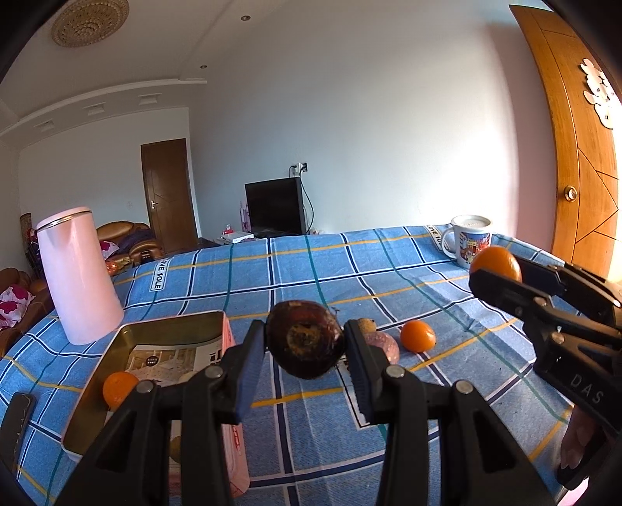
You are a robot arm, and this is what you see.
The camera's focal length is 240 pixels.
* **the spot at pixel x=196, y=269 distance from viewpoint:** 0.43 metres.
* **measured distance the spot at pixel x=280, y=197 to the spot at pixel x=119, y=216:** 3.23 metres.
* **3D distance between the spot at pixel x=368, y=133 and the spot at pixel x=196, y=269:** 1.30 metres.
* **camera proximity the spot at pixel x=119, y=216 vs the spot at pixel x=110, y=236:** The spot at pixel x=110, y=236.
